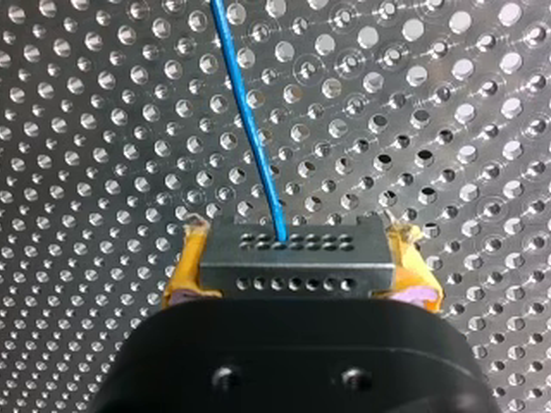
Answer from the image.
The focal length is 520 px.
(1) whats closer to the camera the point at [510, 332] or the point at [130, 224]
(a) the point at [130, 224]
(b) the point at [510, 332]
Solution: b
(2) From the camera, how far is the point at [439, 245]?
(a) 110 centimeters
(b) 55 centimeters
(c) 13 centimeters
(d) 27 centimeters
Solution: d
(3) What's the distance from my viewpoint to the point at [140, 45]?
(a) 42 centimeters
(b) 27 centimeters
(c) 18 centimeters
Solution: b
(4) The point at [0, 36] closer than the point at [429, 128]?
(a) No
(b) Yes
Solution: a
(5) how far between the point at [0, 36] and the point at [539, 322]
(a) 223 centimeters
(b) 119 centimeters
(c) 33 centimeters
(d) 63 centimeters
Solution: c
